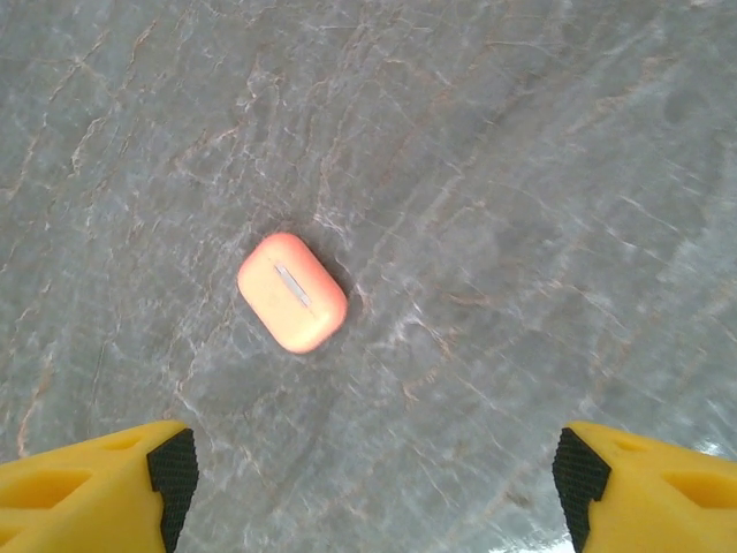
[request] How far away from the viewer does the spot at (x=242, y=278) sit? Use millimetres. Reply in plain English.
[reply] Looks like 239 millimetres.
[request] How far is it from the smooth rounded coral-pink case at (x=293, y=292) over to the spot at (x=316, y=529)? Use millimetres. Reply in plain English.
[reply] About 140 millimetres.
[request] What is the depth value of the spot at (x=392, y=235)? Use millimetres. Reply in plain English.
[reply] Around 231 millimetres.
